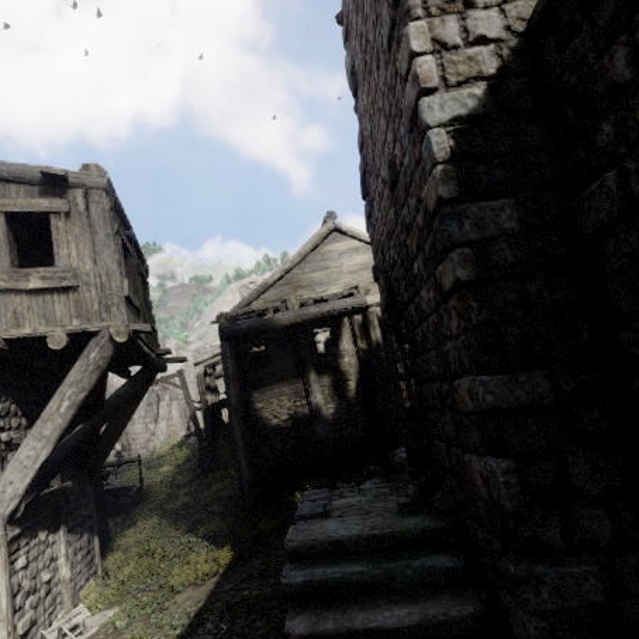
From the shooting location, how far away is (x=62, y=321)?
7050 millimetres

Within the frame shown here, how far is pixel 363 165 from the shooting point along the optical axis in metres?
9.71

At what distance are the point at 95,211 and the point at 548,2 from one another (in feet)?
21.9

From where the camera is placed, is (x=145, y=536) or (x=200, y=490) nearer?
(x=145, y=536)

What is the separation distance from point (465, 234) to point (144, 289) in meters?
8.94

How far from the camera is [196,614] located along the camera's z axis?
7.09 m

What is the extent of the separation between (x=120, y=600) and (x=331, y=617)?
5.70 m

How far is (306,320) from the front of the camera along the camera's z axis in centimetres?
1381

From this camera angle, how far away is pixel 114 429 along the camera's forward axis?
1091cm

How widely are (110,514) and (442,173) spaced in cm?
1795

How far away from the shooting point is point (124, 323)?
714cm

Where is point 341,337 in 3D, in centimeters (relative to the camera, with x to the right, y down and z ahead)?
(72, 67, 1604)

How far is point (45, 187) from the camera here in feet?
24.4

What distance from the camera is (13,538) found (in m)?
6.57

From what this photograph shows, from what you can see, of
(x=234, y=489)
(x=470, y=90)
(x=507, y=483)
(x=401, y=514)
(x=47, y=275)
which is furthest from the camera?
(x=234, y=489)

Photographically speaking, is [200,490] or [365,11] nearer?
[365,11]

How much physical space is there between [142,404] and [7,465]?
2455cm

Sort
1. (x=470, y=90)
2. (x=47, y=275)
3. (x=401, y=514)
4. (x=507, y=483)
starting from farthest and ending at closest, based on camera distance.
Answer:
1. (x=47, y=275)
2. (x=401, y=514)
3. (x=470, y=90)
4. (x=507, y=483)

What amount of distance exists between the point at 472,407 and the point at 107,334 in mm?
5590

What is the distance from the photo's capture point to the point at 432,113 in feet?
15.7

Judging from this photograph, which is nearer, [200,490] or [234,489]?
[234,489]

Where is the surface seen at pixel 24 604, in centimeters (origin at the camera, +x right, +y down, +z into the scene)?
(-468, 453, 656)

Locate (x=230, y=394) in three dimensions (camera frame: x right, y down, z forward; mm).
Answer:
(-2645, 2235, 12903)
